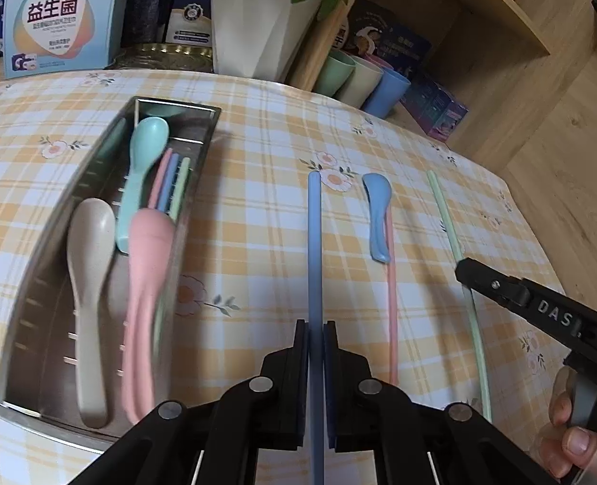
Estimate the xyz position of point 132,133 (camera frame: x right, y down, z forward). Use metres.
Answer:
(-0.169, -0.111, 0.250)

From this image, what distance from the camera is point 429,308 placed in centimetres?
25.3

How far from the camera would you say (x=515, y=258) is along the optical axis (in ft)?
1.29

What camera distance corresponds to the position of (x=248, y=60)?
38.3 cm

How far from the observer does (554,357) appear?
0.927 ft

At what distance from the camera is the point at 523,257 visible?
411 millimetres

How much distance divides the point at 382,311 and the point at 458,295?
112 mm

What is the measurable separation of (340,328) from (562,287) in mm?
567

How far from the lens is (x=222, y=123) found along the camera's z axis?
32.1 cm

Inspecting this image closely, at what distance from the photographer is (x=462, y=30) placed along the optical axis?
1.815 feet

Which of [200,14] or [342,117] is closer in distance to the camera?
[342,117]

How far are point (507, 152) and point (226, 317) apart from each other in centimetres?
72.0

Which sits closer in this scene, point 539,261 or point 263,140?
point 263,140

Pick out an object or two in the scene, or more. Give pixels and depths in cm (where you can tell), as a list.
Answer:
- beige spoon (89, 278): 15.1 cm
- pink spoon (147, 278): 16.0 cm
- slim blue chopstick (313, 241)
- mint spoon (143, 164): 22.0 cm

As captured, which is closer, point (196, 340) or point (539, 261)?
point (196, 340)

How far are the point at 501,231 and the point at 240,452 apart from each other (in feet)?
1.75

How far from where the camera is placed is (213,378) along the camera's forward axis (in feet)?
0.52

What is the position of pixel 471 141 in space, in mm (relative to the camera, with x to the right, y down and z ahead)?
(399, -240, 572)
